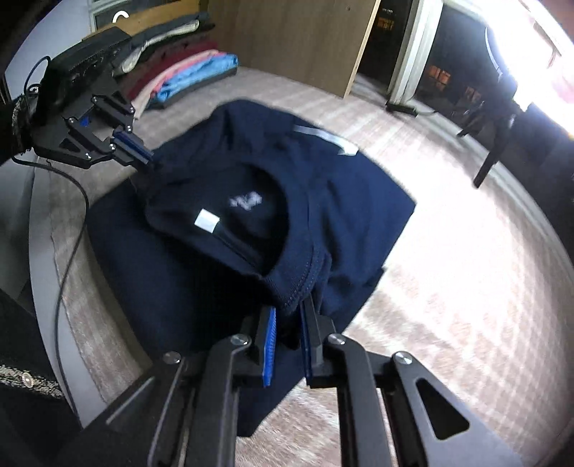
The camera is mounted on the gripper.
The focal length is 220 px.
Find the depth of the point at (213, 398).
Approximately 4.7 cm.

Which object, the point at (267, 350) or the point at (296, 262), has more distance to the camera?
The point at (296, 262) sits farther back.

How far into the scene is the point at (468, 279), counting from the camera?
It's 18.3 cm away.

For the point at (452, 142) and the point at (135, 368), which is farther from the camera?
The point at (452, 142) is the more distant one.

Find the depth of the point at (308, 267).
It's 11.5 cm away.

